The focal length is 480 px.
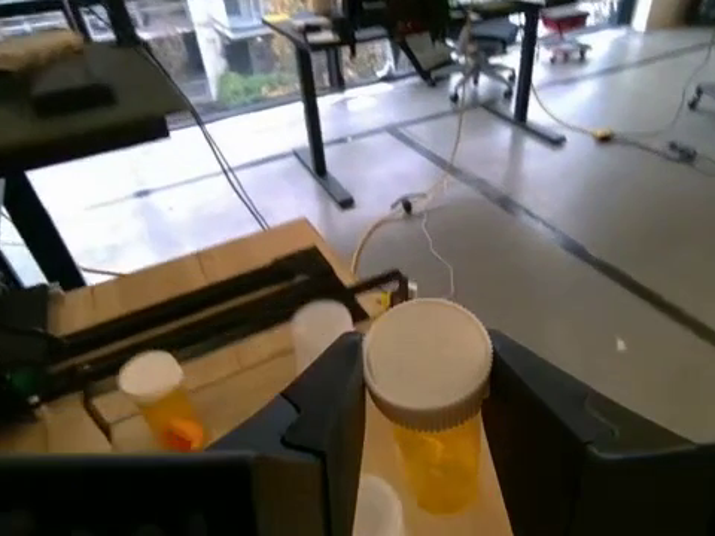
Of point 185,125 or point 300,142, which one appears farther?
point 185,125

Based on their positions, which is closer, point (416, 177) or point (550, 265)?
point (550, 265)

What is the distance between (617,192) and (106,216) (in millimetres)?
2600

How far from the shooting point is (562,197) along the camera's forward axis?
235.1cm

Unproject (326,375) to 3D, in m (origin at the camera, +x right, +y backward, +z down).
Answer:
(-0.005, -0.082, 0.018)

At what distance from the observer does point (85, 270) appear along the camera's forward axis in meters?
2.168

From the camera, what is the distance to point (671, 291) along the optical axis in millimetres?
1759

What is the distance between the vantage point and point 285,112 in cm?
347.4

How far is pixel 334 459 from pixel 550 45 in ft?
15.493

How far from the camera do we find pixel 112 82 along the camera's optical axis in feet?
2.783

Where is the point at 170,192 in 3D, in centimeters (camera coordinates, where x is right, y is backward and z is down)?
(-102.0, -268.4, -41.2)

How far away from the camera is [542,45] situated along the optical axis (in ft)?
13.305

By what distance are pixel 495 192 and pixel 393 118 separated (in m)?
1.170

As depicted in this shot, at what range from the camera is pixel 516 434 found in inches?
3.08

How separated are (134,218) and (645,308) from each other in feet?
7.754

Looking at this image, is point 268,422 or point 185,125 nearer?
point 268,422

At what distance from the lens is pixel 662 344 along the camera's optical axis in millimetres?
1559
